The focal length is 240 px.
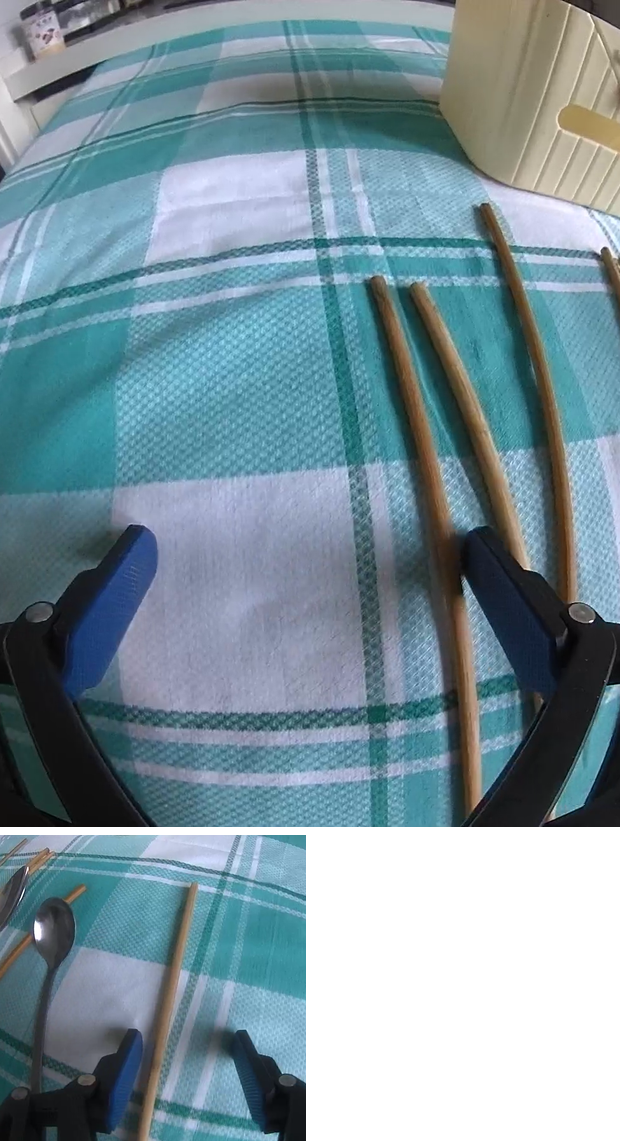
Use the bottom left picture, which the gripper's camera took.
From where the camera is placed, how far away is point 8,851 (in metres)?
0.237

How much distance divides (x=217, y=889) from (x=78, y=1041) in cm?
14.7

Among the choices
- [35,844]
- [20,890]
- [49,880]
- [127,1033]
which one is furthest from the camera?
[35,844]

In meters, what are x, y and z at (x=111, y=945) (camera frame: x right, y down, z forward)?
(-0.028, -0.028, 0.156)

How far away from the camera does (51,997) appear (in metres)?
0.145

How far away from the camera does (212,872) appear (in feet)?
0.574

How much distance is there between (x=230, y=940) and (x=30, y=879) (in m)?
0.201

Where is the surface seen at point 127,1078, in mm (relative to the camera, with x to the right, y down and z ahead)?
(-11, 37, 91)

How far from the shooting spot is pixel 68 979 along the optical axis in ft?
0.488

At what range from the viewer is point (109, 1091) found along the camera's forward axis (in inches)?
2.90

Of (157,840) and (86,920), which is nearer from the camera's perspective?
(86,920)

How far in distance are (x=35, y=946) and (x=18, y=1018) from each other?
0.056 m

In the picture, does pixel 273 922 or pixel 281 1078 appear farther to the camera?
pixel 273 922

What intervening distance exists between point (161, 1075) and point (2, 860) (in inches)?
12.03

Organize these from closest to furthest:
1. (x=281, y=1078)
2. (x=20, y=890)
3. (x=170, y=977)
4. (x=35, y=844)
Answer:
(x=281, y=1078) < (x=170, y=977) < (x=20, y=890) < (x=35, y=844)

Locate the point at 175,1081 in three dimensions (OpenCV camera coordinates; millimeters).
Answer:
(10, 50, 118)

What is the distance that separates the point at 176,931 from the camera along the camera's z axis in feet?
0.508

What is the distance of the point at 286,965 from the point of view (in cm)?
13.6

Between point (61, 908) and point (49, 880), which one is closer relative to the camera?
point (61, 908)

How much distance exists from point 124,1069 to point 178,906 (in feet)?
0.397

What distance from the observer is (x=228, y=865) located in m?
0.178

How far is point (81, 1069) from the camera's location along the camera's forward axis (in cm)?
12.6

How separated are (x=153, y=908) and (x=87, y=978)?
68 millimetres
